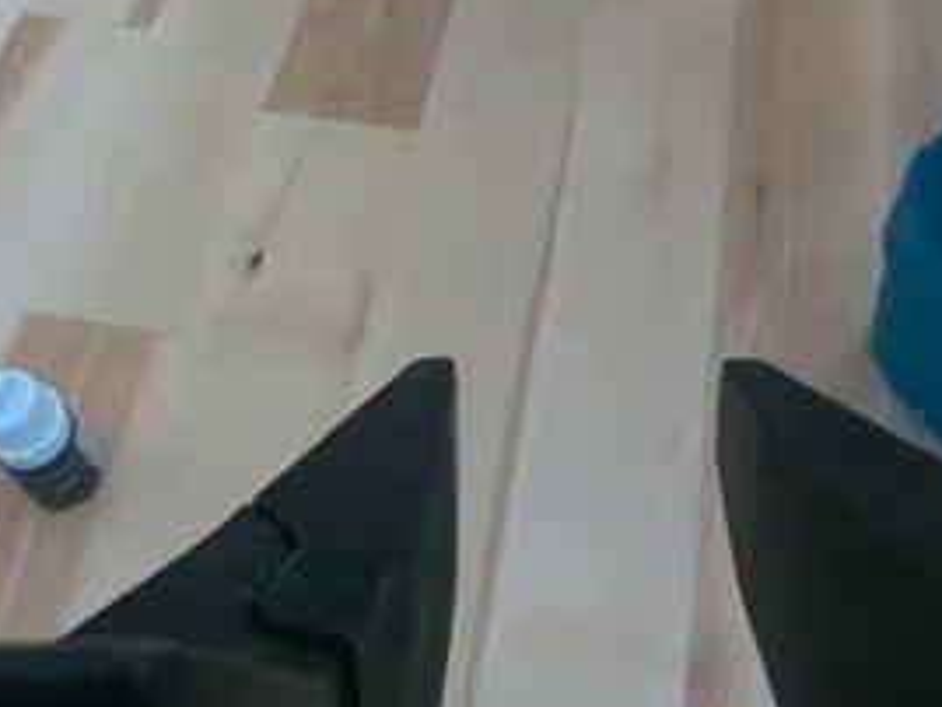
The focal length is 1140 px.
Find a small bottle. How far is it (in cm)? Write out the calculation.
Pixel: (22, 414)
Opposite edges: (1, 465), (65, 405)
Apparent size = sqrt((65 - 1)^2 + (465 - 405)^2) = 88 px
Actual size: about 1.8 cm
Distance from the camera = focal length * actual size / apparent size = 1140 * 1.8 / 88 = 23.3 cm
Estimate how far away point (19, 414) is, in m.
0.24
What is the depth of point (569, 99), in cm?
33.4
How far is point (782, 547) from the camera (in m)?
0.09
